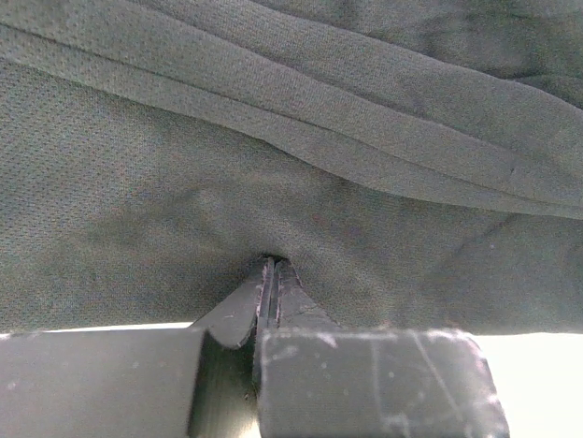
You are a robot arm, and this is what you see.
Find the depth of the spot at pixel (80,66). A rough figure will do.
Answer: approximately 10 cm
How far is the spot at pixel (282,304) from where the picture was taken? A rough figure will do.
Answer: approximately 9 cm
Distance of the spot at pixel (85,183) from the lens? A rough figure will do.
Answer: approximately 11 cm
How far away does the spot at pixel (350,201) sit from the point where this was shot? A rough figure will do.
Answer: approximately 14 cm
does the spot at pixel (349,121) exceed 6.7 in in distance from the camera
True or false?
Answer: false
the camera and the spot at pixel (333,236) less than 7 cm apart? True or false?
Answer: false
